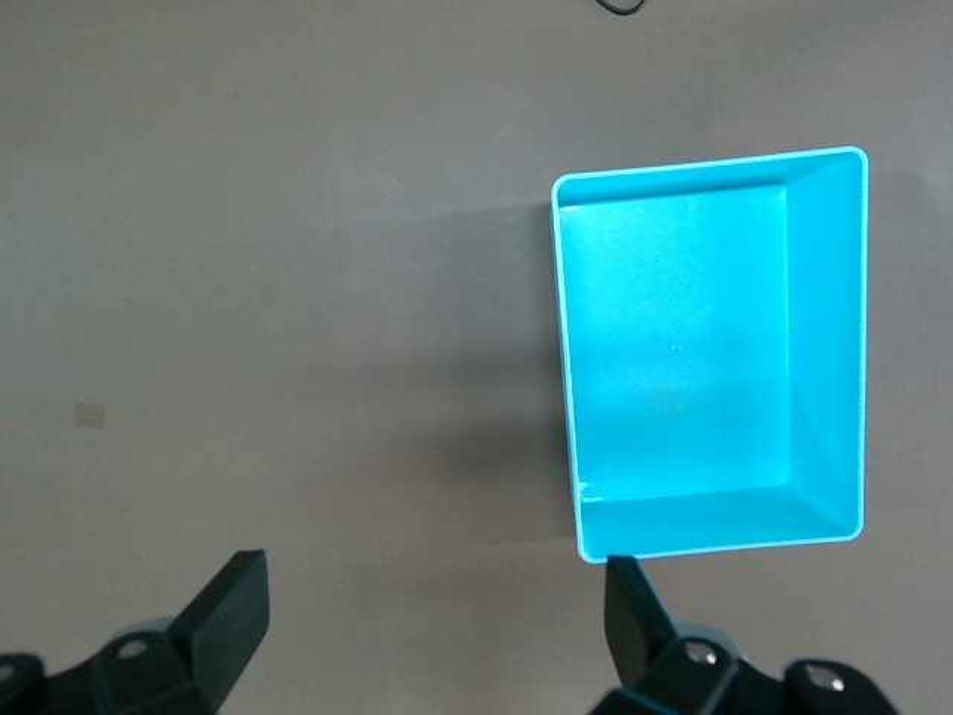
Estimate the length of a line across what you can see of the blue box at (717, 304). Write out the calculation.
True size ≈ 32.1 cm
Edge pixels: (706, 163), (736, 547)
Apparent size = √((736 - 706)² + (547 - 163)²) = 385 px
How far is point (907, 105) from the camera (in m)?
0.52
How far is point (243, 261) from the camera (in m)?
0.54
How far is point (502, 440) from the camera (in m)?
0.57
